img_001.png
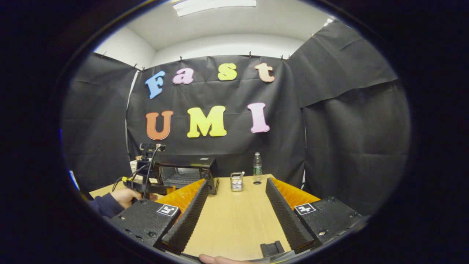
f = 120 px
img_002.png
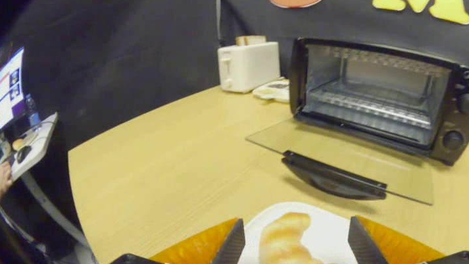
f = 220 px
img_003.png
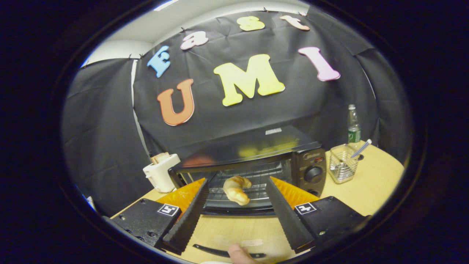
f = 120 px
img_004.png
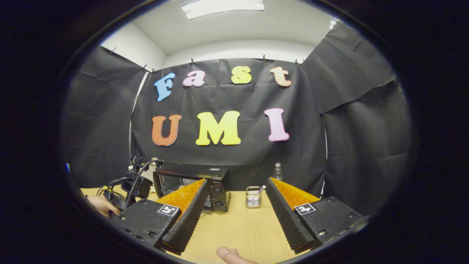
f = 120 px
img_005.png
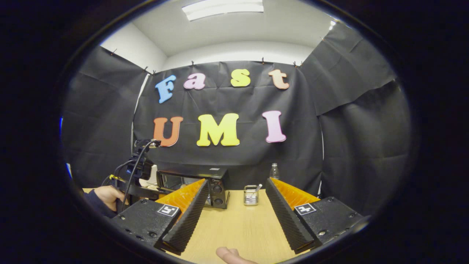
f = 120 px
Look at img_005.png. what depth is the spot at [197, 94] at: 104.1 cm
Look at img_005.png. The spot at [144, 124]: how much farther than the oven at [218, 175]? 43.4 cm
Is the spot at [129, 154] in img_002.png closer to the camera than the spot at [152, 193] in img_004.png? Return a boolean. True
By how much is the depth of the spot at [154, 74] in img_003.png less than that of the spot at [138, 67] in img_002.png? 30.1 cm
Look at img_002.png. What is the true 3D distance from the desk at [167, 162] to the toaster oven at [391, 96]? 53.5 cm
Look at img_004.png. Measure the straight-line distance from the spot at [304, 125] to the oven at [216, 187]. 84.8 cm
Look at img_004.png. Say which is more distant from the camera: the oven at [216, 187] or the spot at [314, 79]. The spot at [314, 79]
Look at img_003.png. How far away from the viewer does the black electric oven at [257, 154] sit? 23.1 cm
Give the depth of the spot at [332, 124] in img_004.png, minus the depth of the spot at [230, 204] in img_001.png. 22.6 cm
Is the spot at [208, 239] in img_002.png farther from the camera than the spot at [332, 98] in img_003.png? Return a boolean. False
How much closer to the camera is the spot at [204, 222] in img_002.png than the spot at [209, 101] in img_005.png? 79.6 cm
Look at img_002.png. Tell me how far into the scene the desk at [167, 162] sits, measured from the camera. 36.6 cm
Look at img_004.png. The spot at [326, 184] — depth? 70.2 cm
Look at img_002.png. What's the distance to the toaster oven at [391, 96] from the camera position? 41.2 cm
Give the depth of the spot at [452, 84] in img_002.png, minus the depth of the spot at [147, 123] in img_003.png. -56.2 cm
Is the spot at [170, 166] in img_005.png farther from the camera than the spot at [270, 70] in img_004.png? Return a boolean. False
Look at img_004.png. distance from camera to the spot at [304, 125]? 85.5 cm
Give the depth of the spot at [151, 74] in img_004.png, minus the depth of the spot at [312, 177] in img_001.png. 21.5 cm
